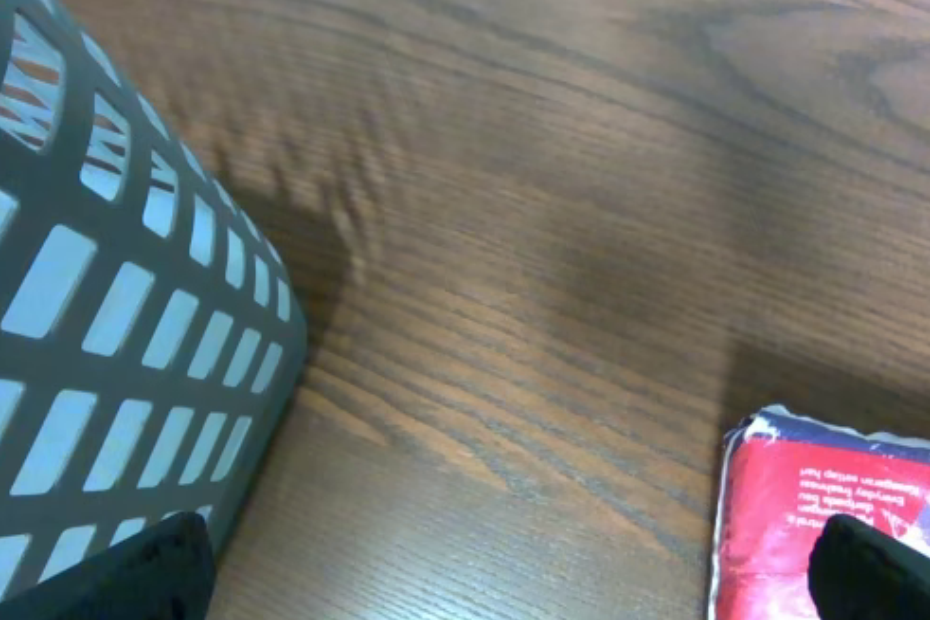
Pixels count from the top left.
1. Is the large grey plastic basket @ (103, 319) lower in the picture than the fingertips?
no
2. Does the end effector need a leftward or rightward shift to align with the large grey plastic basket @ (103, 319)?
left
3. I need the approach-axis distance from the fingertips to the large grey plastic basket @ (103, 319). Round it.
7 cm
